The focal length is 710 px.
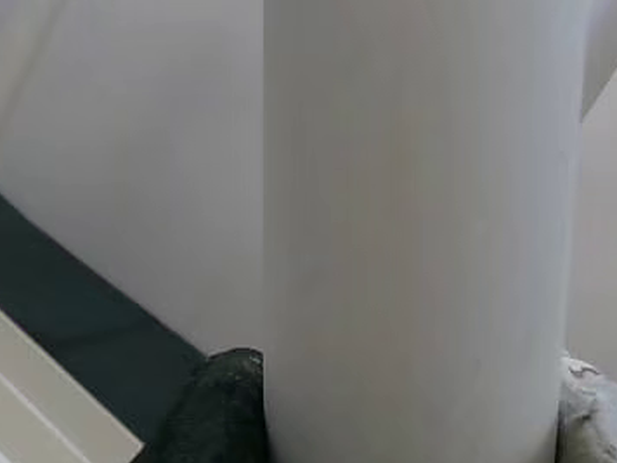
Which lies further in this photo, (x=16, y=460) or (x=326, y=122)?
(x=16, y=460)

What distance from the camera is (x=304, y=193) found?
2.56 inches

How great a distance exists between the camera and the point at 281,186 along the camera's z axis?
67 mm

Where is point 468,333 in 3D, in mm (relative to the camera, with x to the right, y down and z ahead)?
(14, 9, 62)

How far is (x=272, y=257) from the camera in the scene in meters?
0.069

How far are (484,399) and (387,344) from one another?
0.034 ft

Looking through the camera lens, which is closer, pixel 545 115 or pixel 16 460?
pixel 545 115

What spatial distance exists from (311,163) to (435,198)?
0.038 ft

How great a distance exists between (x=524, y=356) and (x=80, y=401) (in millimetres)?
400

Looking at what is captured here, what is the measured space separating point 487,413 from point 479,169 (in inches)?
0.88

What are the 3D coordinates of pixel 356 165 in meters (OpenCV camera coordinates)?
(0.004, -0.006, 0.062)

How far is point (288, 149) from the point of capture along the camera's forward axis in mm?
66

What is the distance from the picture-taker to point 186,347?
722 mm

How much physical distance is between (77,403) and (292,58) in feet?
1.308

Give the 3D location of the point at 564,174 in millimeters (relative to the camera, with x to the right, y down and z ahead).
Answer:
(24, -5, 65)

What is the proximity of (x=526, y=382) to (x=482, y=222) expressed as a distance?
16mm

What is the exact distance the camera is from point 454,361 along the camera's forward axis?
0.062 meters

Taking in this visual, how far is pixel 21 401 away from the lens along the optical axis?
1.377 ft

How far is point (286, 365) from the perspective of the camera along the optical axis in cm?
6.8

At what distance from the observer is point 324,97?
63 mm
